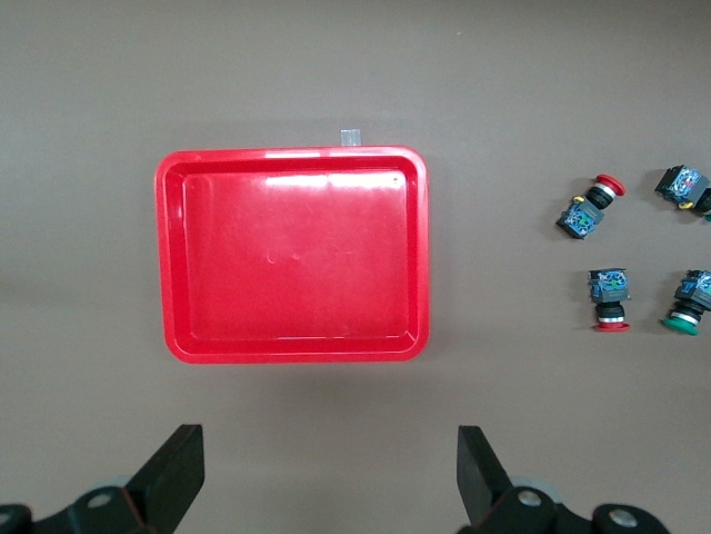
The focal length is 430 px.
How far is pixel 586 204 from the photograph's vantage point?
0.519 meters

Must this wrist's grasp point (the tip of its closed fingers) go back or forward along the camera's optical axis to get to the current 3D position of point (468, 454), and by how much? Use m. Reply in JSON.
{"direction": "back", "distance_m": 0.032}

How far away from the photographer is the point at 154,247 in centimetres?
55.7

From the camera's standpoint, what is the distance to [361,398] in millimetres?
573

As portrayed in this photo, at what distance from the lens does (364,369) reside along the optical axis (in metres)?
0.569

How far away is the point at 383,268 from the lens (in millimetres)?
555

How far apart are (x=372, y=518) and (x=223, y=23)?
674 mm

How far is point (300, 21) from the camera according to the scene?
0.524m

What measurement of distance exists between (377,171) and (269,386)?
1.031ft

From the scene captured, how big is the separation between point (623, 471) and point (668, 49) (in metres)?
0.542

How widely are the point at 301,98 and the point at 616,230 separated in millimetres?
432

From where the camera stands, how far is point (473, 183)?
542 millimetres

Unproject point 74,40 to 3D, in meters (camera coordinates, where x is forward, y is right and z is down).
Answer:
(0.531, -0.353, -0.287)

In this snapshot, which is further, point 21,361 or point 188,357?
point 21,361

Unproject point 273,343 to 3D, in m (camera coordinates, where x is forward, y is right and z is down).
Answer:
(0.559, -0.110, 0.092)

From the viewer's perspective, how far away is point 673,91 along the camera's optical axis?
526mm

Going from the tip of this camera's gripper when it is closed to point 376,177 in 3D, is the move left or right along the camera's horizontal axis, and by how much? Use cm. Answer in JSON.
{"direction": "right", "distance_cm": 3.2}

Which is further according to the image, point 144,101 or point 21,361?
point 21,361

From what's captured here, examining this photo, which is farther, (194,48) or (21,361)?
(21,361)

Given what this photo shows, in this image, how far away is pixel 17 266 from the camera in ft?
1.843

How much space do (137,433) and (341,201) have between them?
41.9 centimetres

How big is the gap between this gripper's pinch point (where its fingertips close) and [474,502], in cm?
5.9

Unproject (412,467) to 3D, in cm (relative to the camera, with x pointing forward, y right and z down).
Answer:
(58.1, 7.3, 26.5)

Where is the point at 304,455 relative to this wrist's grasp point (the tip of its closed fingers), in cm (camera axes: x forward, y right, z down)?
(41.8, -6.3, 18.7)

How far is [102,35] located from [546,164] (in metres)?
0.575
